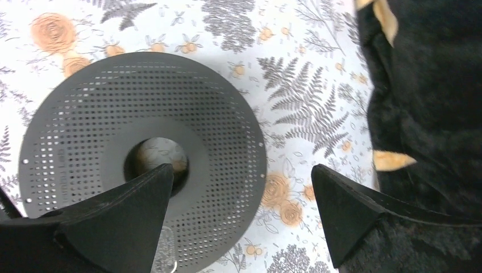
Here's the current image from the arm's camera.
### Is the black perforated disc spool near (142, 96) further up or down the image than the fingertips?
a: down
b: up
b: up

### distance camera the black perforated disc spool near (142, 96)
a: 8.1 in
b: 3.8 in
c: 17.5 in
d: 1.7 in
a: 8.1 in

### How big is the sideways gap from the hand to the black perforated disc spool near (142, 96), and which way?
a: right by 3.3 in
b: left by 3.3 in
b: left by 3.3 in

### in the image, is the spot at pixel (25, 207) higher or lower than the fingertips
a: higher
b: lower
b: lower

